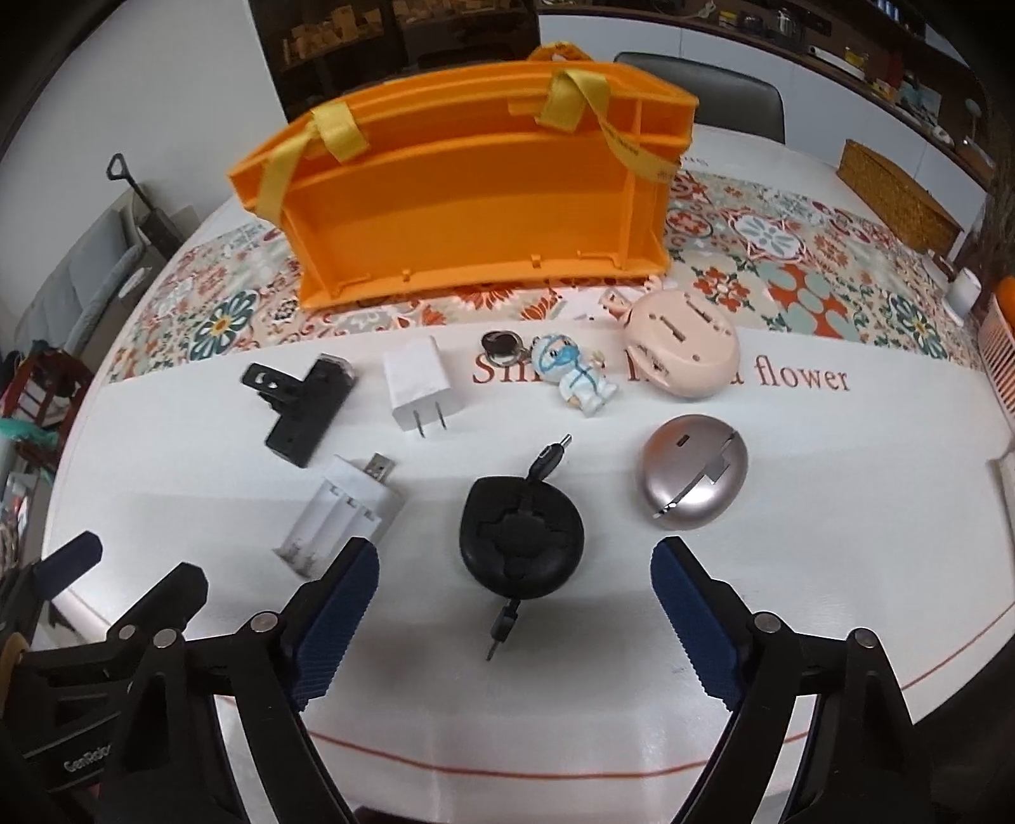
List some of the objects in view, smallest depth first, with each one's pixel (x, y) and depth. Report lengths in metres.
1. black retractable cable: [521, 539]; 0.162 m
2. rose gold wireless mouse: [692, 468]; 0.163 m
3. pink round device: [687, 345]; 0.191 m
4. white power adapter: [350, 502]; 0.192 m
5. orange plastic crate: [457, 182]; 0.200 m
6. white power adapter: [421, 393]; 0.203 m
7. doctor figurine keychain: [583, 383]; 0.205 m
8. black plastic clip: [306, 408]; 0.208 m

